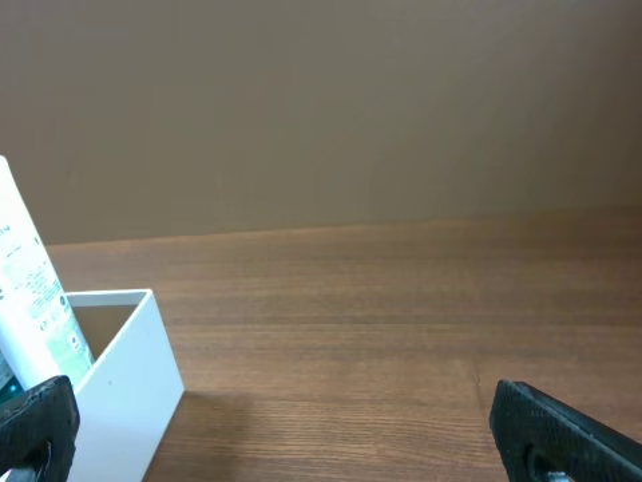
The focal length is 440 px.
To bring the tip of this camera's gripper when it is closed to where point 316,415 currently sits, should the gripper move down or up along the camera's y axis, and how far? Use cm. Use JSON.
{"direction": "down", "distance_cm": 9.7}

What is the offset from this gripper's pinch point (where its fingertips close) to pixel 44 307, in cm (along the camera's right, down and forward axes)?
(-17.8, 1.0, 18.2)

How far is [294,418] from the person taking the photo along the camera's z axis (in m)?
0.327

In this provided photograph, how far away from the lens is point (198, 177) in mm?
612

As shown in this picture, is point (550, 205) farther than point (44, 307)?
Yes

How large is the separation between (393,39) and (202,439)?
0.462m

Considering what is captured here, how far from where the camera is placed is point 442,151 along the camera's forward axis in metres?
0.569

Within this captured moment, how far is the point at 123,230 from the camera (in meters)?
0.663

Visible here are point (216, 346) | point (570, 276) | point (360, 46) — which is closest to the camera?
point (216, 346)

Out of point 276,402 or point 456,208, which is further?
point 456,208

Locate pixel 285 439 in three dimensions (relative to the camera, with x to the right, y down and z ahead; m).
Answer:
(-0.026, 0.143, 0.310)

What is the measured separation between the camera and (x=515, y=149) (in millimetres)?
560

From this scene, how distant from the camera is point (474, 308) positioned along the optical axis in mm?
428

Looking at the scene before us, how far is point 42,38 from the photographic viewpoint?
536mm

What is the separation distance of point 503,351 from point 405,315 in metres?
0.093

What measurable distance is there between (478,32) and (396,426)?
432 mm

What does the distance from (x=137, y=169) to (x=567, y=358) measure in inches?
22.23

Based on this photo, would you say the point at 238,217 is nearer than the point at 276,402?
No

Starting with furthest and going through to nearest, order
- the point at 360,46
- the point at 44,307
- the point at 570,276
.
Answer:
the point at 360,46, the point at 570,276, the point at 44,307

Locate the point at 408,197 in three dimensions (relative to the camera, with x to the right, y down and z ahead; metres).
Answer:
(0.119, -0.059, 0.601)

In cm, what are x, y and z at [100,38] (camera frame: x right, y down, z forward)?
(-28.0, -25.8, 53.1)

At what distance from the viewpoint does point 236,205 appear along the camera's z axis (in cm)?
62.8

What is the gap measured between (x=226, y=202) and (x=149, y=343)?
0.347 metres

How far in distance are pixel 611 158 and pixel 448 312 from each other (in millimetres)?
323

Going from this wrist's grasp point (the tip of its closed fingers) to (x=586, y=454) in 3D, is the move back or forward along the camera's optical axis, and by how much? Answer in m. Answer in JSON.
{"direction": "back", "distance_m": 0.025}

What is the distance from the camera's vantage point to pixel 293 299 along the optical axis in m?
0.473

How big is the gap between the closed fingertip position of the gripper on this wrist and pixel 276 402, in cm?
26.7
